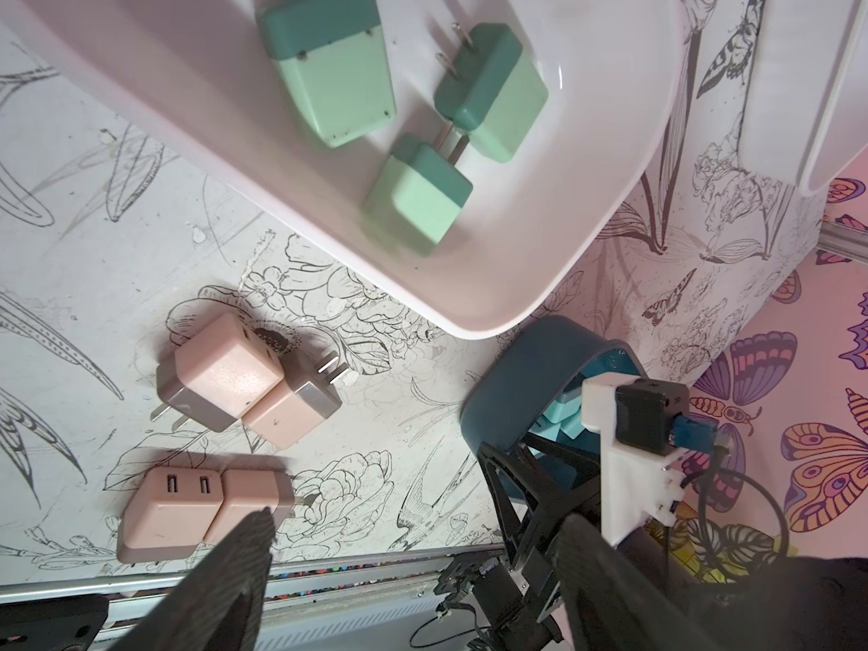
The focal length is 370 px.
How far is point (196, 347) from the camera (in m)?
0.180
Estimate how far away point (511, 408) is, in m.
0.299
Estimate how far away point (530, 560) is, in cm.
24.2
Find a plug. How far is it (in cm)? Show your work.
Position in the image: (175, 503)
Opposite edges: (167, 559), (173, 468)
Size in the image = √((173 - 167)² + (559 - 468)²) = 91 px
Real size ≈ 5.1 cm
Depth = focal length · real size / size in the image = 370 · 5.1 / 91 = 20.7 cm
